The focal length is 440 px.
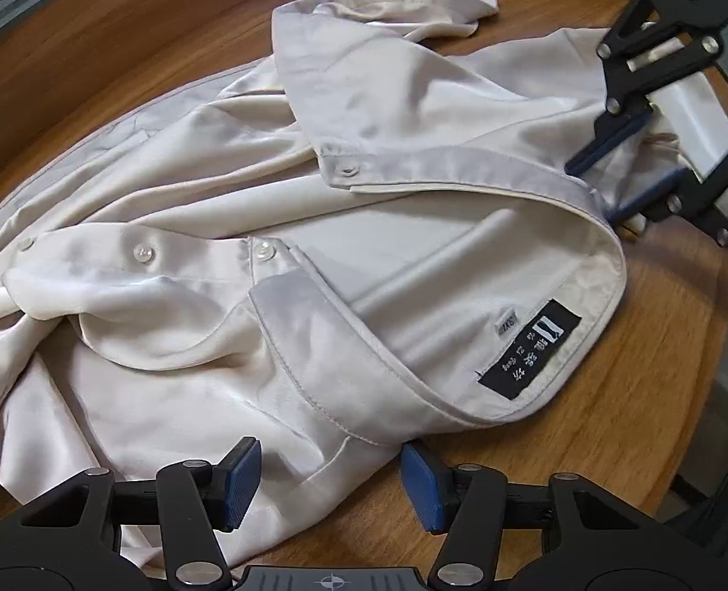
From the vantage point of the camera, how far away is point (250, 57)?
363mm

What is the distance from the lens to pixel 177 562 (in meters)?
0.058

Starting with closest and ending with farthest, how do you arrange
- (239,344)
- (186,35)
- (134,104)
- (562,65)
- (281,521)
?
(281,521) < (239,344) < (562,65) < (134,104) < (186,35)

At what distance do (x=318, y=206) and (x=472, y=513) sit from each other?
0.587 feet

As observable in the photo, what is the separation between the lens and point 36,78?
339 millimetres

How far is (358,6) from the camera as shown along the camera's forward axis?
0.371 meters

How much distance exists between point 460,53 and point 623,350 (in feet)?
0.942

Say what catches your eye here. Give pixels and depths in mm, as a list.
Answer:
- cream satin button shirt [195, 306]: 188 mm
- round wooden table [634, 377]: 163 mm

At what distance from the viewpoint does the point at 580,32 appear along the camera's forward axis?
0.301m

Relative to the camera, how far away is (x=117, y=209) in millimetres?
219

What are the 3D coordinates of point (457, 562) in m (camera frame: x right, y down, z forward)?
(0.016, 0.042, 0.060)

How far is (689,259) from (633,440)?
11.5 cm

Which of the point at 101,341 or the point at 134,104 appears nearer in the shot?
the point at 101,341

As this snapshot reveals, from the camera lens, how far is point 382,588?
0.055 m

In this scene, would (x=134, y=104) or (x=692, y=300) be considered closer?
(x=692, y=300)

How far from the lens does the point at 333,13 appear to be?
1.185 ft

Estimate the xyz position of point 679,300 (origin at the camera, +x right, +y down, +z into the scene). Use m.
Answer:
(0.158, -0.001, 0.182)

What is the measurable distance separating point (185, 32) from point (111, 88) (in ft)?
0.418
